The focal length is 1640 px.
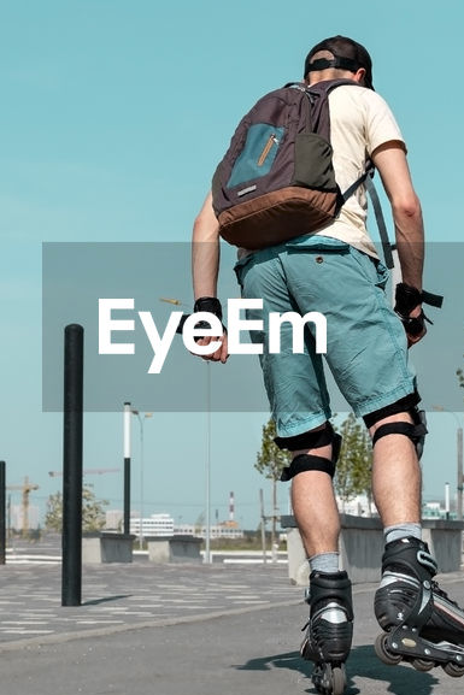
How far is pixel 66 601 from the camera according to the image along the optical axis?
1380 centimetres

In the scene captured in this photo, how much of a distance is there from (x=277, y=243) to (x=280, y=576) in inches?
913

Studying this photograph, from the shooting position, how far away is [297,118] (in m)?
5.37

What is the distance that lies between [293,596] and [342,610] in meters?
10.9

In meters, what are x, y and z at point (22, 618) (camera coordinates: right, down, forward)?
(-1.40, 1.81, 10.95)

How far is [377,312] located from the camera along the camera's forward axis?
527 centimetres

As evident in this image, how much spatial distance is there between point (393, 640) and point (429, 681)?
77cm

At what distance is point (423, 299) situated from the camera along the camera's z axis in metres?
5.34

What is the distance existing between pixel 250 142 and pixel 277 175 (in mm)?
212

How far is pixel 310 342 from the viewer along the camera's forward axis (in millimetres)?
5390

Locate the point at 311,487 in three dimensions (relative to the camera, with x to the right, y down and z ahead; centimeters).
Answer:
(26, 46, 542)

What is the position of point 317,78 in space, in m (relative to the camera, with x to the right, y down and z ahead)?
(0.30, -0.94, 5.73)

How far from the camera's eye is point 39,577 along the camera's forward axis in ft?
80.8

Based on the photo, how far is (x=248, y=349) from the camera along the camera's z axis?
215 inches

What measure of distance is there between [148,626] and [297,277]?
3.44 meters

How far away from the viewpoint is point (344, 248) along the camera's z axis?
5.32m

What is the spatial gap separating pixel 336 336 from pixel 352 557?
19.2m

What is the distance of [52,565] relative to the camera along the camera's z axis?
3389cm
